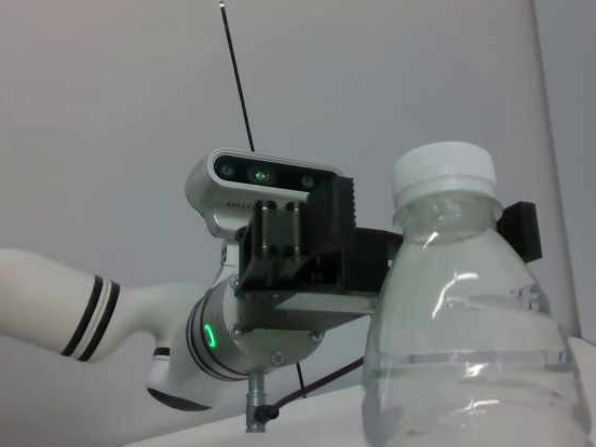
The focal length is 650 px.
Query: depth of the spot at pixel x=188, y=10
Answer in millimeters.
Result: Approximately 712mm
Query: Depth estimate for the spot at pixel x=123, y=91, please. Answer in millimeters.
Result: Approximately 718mm
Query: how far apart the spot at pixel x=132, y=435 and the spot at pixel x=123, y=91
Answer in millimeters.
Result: Approximately 397mm
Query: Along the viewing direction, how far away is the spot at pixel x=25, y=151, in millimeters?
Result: Approximately 715mm
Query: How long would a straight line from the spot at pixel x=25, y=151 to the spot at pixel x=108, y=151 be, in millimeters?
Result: Approximately 85mm
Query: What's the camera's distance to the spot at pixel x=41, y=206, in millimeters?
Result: Approximately 728mm
